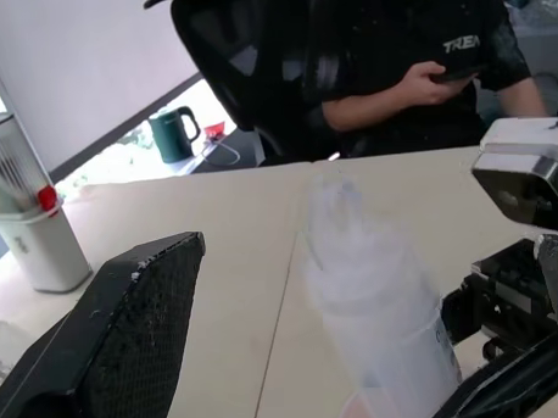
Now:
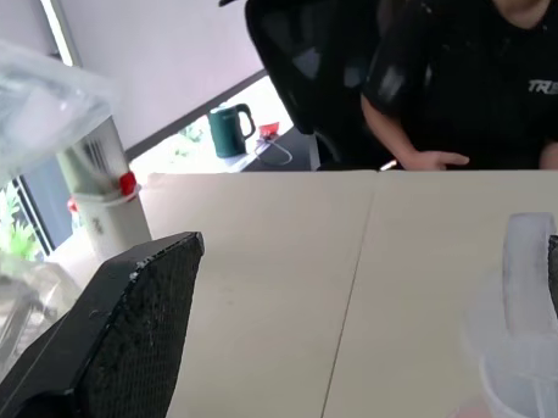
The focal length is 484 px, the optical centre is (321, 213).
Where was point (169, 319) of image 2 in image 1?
on the gripper
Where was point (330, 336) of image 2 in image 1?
[265, 331]
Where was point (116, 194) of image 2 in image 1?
[36, 210]
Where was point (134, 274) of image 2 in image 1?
on the gripper
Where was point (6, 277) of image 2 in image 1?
out of view
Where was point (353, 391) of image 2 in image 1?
[288, 383]
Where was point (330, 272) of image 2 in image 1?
[265, 267]
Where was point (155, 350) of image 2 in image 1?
on the gripper
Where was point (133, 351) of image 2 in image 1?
on the gripper
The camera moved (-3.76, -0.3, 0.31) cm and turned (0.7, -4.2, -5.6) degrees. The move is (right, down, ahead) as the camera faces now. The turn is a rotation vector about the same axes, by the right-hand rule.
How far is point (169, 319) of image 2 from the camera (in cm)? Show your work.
Same point in image 1: it moves with the camera, so can't triangulate
Depth ≈ 8.1 cm
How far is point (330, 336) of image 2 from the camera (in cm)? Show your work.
Same point in image 1: (265, 331)
Lens distortion: small
Without the rotation = (265, 331) rotated by (-0.7, 4.2, 5.6) degrees = (289, 332)
Disparity in x = 289 - 330 = -41 px
Pixels from centre = 289 - 321 = -32 px
Depth = (focal length × move right - pixels from centre × move ahead) / disparity = (484 × (-3.76) - (-32) × 0.31) / (-41) = (-1819.84 - (-9.92)) / (-41) = -1809.92 / (-41) = 44.1 cm
